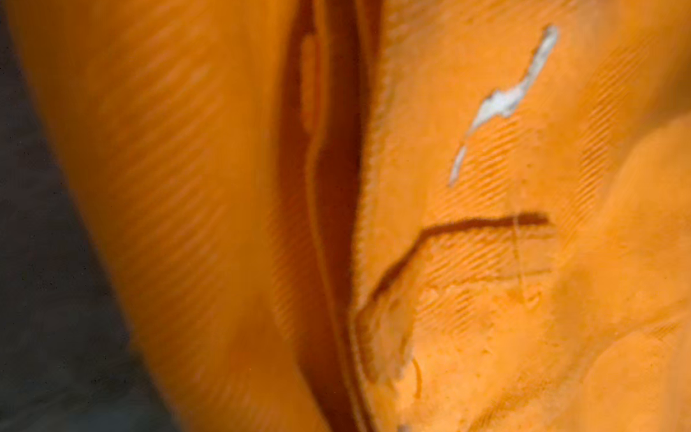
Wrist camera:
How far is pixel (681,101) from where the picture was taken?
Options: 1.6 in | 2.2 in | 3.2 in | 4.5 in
4.5 in
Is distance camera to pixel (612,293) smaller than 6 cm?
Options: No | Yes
No
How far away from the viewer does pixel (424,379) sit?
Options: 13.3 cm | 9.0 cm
9.0 cm
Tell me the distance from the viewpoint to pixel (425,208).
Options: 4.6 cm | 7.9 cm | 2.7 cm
7.9 cm
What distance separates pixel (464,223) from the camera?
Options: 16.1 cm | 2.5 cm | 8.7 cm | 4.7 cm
8.7 cm
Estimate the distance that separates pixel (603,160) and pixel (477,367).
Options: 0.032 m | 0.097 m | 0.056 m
0.056 m
